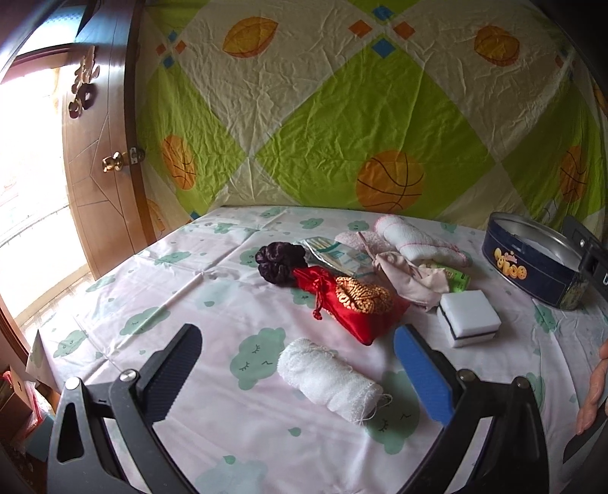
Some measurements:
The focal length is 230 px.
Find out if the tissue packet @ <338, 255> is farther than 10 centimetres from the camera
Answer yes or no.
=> Yes.
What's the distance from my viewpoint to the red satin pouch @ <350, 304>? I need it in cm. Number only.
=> 19.6
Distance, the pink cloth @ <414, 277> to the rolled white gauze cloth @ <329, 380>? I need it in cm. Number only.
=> 15.3
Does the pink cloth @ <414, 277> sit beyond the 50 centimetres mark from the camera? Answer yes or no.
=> No.
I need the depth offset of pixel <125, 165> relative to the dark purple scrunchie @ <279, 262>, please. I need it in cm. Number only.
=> 27.1
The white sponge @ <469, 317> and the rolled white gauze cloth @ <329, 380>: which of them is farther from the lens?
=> white sponge
